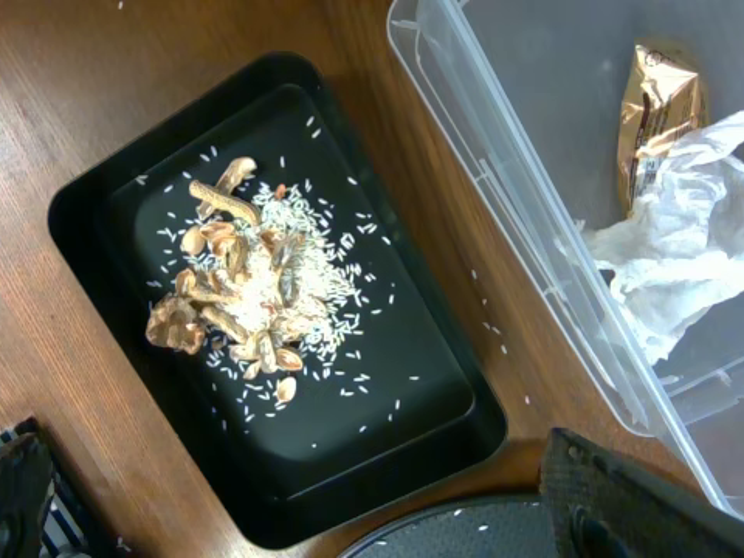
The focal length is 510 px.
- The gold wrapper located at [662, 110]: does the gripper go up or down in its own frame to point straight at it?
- Up.
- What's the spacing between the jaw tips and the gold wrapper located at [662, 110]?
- 0.292 m.
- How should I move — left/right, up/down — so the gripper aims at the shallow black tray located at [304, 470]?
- Right 0.003 m and down 0.211 m.
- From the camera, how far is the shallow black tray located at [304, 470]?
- 0.363 m.
